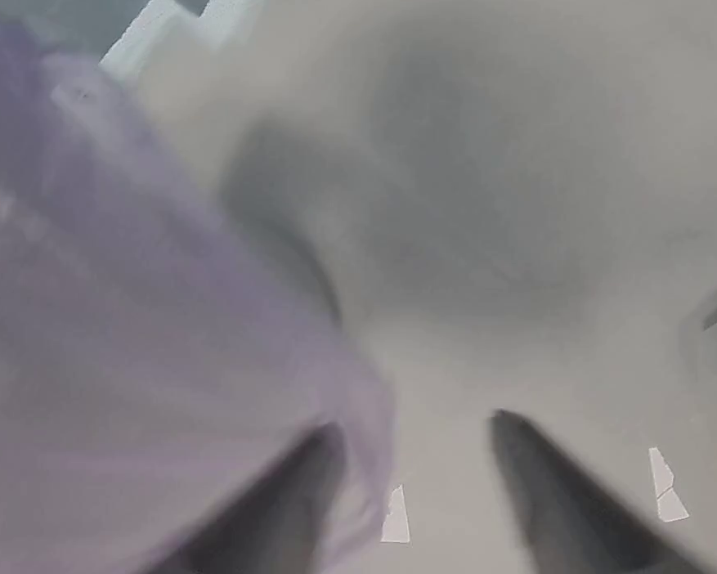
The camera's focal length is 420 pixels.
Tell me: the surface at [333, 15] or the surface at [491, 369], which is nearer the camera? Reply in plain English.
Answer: Of the surface at [491, 369] and the surface at [333, 15], the one nearer the lens is the surface at [491, 369].
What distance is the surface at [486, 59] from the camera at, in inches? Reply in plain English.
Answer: From the lens, the surface at [486, 59] is about 8.6 inches away.
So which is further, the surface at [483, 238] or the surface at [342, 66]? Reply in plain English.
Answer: Between the surface at [483, 238] and the surface at [342, 66], the more distant from the lens is the surface at [342, 66].
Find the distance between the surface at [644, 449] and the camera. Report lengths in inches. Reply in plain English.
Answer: The scene depth at the surface at [644, 449] is 6.4 inches.
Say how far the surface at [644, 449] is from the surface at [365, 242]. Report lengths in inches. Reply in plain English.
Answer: The Euclidean distance from the surface at [644, 449] to the surface at [365, 242] measures 7.1 inches.
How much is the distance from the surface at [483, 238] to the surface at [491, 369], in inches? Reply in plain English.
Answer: A string stretched from the surface at [483, 238] to the surface at [491, 369] would measure 2.7 inches.
